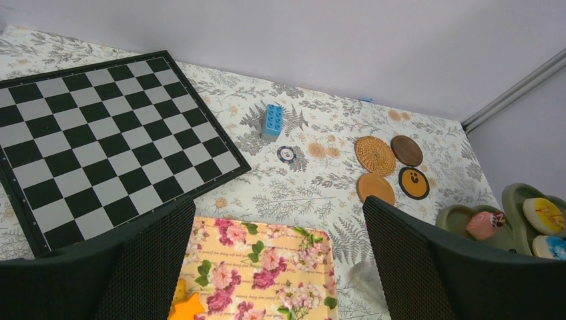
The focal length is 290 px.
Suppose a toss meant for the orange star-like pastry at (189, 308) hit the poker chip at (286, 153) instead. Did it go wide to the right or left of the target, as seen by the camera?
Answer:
Right
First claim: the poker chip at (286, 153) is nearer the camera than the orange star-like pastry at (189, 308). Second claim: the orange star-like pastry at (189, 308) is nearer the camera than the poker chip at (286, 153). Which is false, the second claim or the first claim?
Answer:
The first claim
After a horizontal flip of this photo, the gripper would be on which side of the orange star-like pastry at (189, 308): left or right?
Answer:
Left
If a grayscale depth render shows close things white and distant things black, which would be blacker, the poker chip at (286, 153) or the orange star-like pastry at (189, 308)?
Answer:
The poker chip
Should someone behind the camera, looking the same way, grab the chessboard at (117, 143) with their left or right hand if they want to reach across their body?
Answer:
Right
